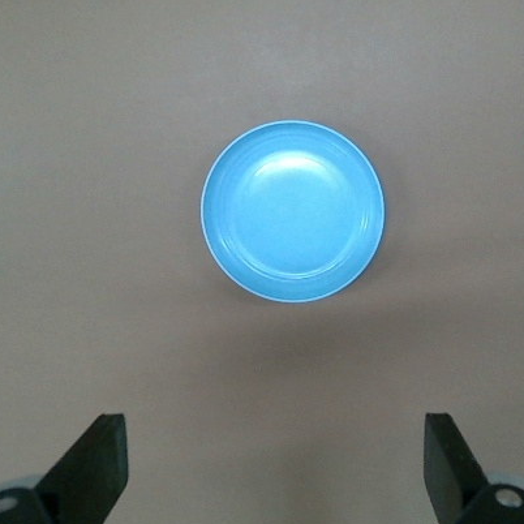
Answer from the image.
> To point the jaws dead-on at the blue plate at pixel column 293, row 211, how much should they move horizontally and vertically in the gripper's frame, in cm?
Left by 0.7 centimeters, then up by 5.2 centimeters.
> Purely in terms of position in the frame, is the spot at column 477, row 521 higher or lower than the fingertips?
Lower.
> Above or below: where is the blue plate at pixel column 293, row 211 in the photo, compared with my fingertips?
Above.
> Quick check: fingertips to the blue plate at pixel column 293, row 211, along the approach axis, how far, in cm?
40.1 centimeters.
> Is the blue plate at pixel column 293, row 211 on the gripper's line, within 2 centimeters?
No.
